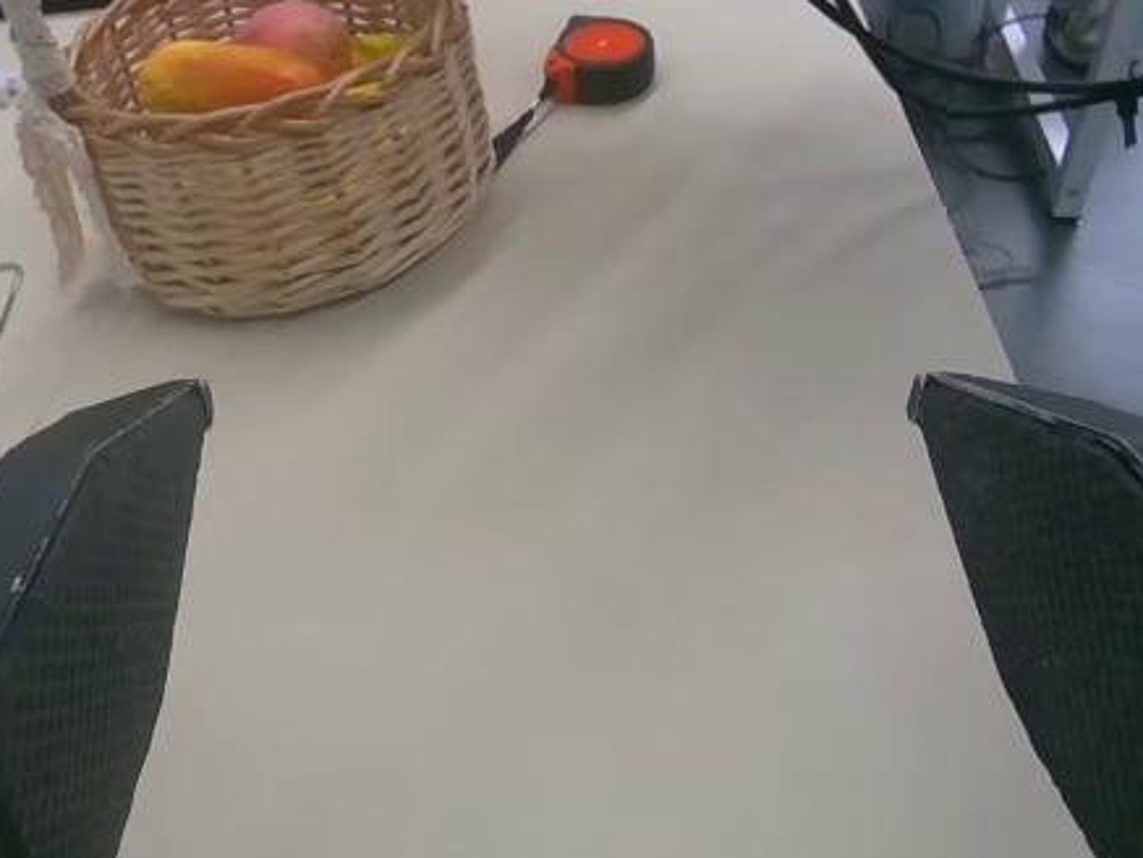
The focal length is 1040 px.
Prompt: In the camera's frame, what displacement brings the round red-orange tape measure at (597,64) to where the basket at (291,202) is? Give left/right, up/down and forward/back.
A. right: 0.151 m, up: 0.096 m, back: 0.141 m B. left: 0.151 m, down: 0.096 m, back: 0.141 m C. left: 0.151 m, up: 0.096 m, back: 0.141 m D. right: 0.151 m, down: 0.096 m, back: 0.141 m
Response: B. left: 0.151 m, down: 0.096 m, back: 0.141 m

Prompt: Looking at the gripper camera image, is the round red-orange tape measure wider than 0.08 m?
A. No B. Yes
Response: A. No

